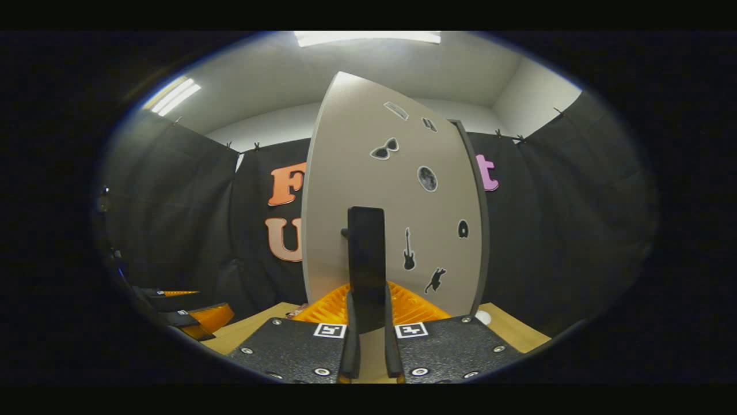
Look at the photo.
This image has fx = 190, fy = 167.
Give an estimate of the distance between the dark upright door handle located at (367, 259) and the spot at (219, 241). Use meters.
1.090 m
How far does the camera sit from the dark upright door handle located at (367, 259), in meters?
0.125 m
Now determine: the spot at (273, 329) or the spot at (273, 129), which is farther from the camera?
the spot at (273, 129)
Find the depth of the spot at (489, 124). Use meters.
1.793 m
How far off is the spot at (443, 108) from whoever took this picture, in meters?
1.786 m
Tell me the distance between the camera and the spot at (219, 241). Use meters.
0.776 m
